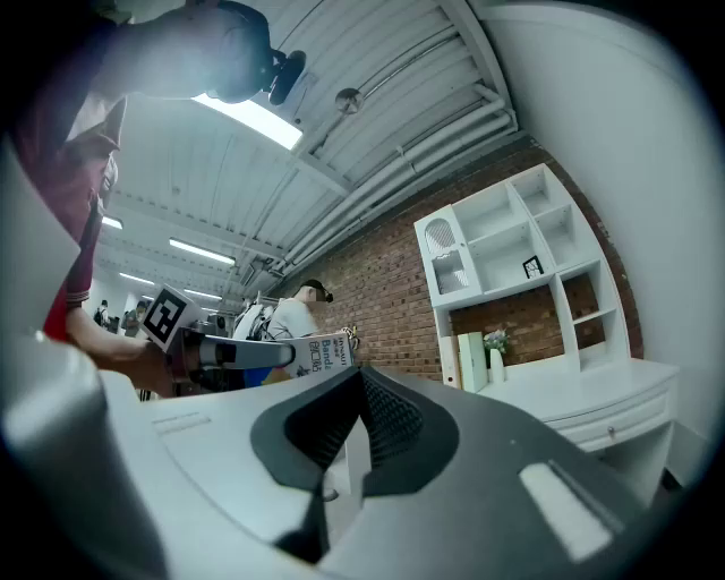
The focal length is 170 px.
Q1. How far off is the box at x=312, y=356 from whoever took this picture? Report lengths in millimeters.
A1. 179 millimeters

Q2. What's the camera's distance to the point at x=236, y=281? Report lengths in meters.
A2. 3.904 meters

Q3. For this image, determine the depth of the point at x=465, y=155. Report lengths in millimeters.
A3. 1253 millimeters

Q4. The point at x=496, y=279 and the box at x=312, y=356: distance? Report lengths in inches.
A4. 48.7 inches

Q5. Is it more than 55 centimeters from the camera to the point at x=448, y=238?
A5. Yep

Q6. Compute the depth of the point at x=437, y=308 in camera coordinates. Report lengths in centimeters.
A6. 102.5 centimeters

